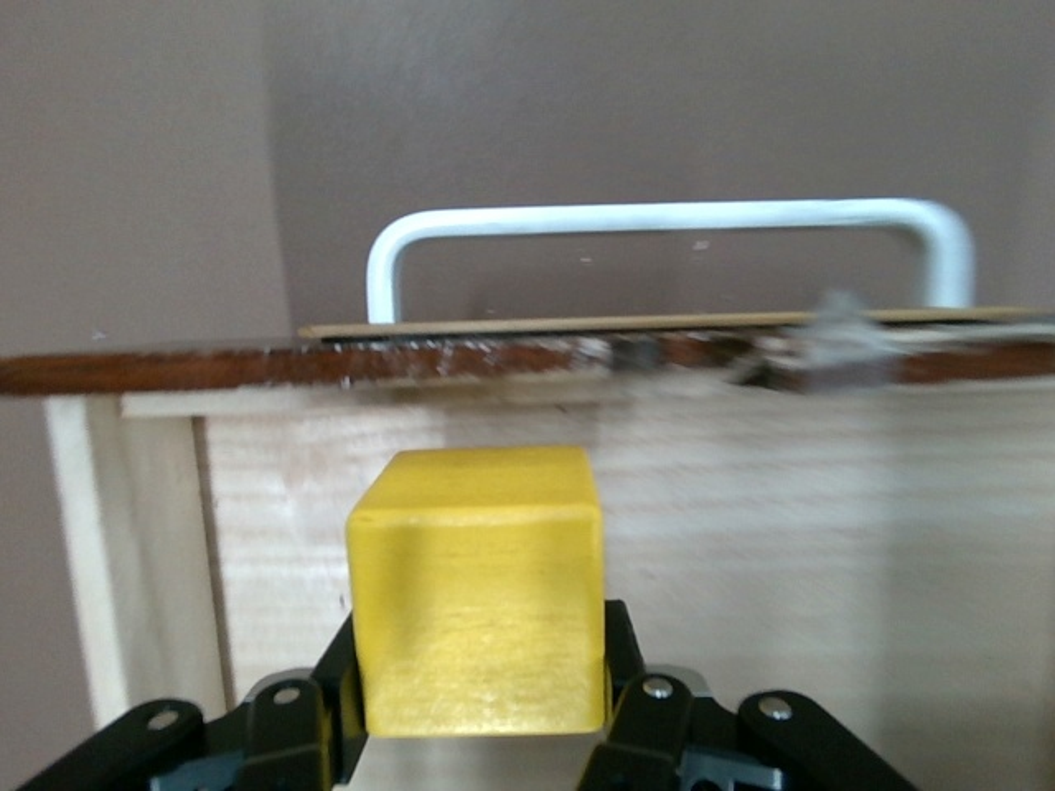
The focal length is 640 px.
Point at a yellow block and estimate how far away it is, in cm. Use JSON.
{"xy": [478, 590], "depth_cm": 11.8}
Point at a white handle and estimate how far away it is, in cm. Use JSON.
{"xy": [668, 218], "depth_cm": 17.0}
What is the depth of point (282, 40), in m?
0.271
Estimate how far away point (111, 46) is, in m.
0.270
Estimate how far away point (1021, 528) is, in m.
0.222
